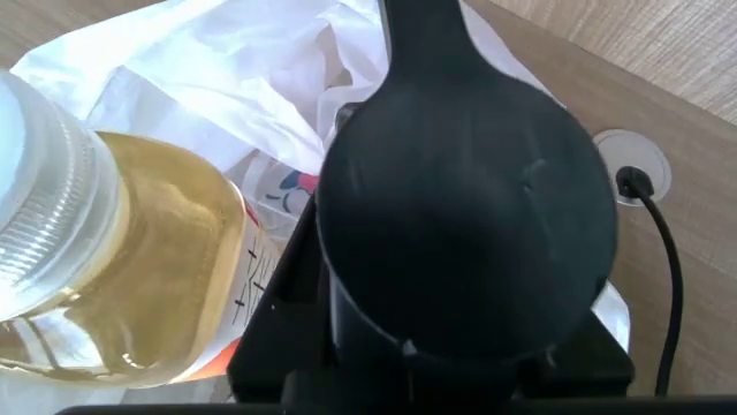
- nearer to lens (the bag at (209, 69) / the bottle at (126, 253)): the bottle
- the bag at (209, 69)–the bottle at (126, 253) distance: 15 cm
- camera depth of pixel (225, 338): 11 cm
